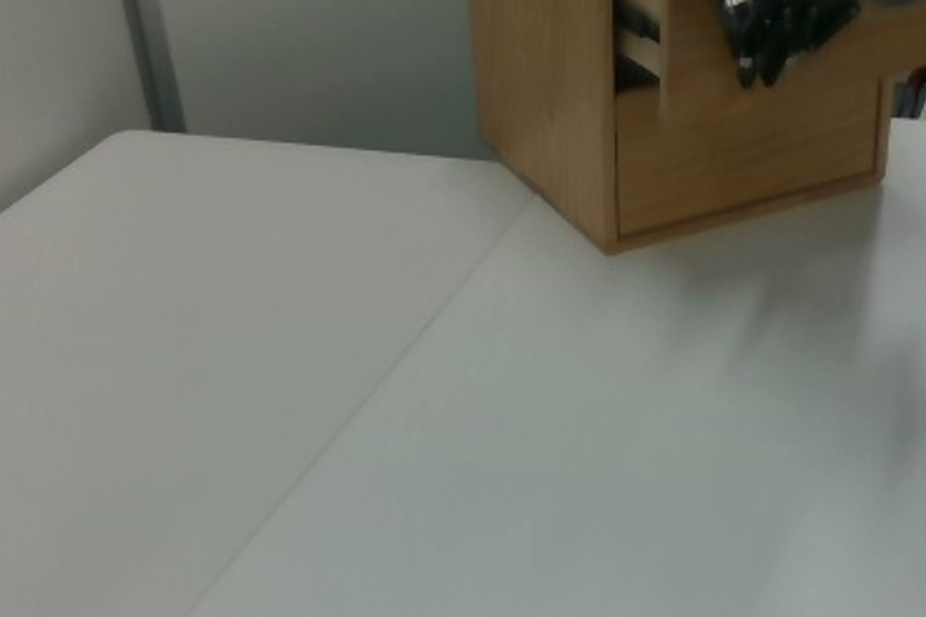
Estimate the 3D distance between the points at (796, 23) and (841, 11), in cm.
4.3
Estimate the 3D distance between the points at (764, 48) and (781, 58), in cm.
3.0
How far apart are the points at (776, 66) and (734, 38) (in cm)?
7.2
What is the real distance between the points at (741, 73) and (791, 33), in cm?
5.8
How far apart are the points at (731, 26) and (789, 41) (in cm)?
7.2
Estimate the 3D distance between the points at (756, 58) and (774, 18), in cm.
5.0
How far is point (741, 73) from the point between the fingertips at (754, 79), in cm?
2.8
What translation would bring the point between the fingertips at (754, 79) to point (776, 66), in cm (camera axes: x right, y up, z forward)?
1.7, 0.5, -2.3
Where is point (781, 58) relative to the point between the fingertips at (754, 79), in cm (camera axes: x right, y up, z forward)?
2.0, 0.9, -3.2
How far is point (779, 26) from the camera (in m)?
1.32
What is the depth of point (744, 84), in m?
1.40
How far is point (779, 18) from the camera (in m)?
1.31
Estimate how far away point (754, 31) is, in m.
1.36
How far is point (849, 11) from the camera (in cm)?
133.9
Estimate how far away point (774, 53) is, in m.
1.38
